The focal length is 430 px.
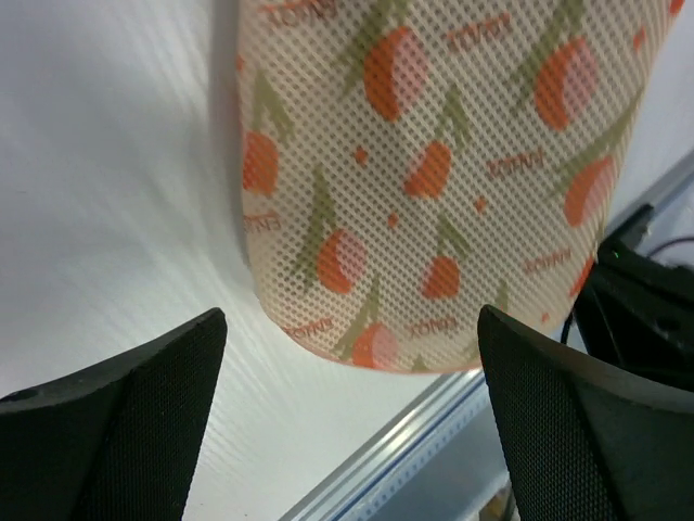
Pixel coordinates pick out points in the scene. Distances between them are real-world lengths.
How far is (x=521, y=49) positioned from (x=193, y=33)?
103 millimetres

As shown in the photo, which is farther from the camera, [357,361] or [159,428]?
[357,361]

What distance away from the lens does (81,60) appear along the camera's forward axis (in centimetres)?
11.6

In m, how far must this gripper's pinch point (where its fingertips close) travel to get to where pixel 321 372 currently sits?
0.13

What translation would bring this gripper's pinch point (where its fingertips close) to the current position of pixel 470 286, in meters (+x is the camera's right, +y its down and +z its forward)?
(0.053, -0.008, 0.037)

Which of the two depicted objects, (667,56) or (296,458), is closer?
(296,458)

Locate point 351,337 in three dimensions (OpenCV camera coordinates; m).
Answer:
(0.000, 0.032, 0.184)

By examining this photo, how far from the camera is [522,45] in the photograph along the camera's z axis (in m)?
0.13

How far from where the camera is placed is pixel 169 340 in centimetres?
11.1

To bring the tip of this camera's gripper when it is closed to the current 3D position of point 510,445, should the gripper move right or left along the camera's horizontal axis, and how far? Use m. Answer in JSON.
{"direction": "right", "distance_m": 0.046}

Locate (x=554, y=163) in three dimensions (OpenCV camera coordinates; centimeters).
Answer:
(7.8, -3.8, 16.3)

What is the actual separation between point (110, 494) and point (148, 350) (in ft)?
0.11

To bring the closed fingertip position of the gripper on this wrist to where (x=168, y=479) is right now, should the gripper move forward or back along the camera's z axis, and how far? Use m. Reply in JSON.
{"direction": "back", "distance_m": 0.046}

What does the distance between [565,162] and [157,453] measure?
0.545 ft

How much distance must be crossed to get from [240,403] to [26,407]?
17.4cm

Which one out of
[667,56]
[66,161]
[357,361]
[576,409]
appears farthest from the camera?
[667,56]

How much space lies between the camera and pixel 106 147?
0.13 meters

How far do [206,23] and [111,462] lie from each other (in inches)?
4.85

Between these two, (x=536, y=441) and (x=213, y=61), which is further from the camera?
(x=213, y=61)

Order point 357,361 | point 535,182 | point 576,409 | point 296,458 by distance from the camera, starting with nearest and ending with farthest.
point 576,409 < point 535,182 < point 357,361 < point 296,458

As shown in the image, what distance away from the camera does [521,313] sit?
0.661 feet

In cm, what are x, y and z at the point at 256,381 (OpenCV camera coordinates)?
(-5.2, 6.4, 22.9)

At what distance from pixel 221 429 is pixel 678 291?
0.24 m

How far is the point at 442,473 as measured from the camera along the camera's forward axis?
0.54 meters

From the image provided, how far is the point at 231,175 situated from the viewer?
0.529 feet

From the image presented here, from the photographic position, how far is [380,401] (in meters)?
0.33

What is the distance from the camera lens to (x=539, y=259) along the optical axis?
0.616 feet
